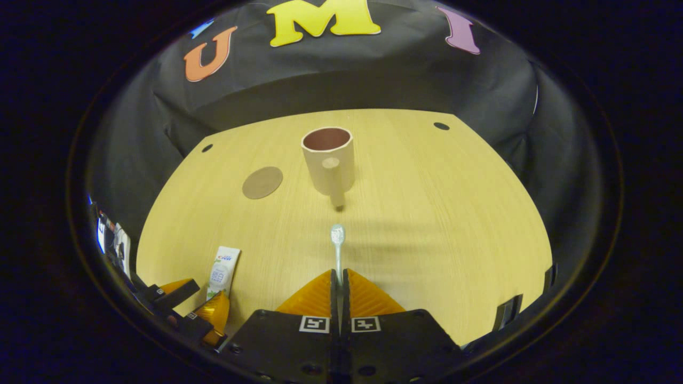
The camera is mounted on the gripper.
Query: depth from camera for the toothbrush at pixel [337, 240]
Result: 6 in
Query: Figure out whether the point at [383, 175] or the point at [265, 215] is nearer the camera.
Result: the point at [265, 215]
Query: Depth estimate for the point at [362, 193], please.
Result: 11 in
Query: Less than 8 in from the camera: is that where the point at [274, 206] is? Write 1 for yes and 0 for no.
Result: 0
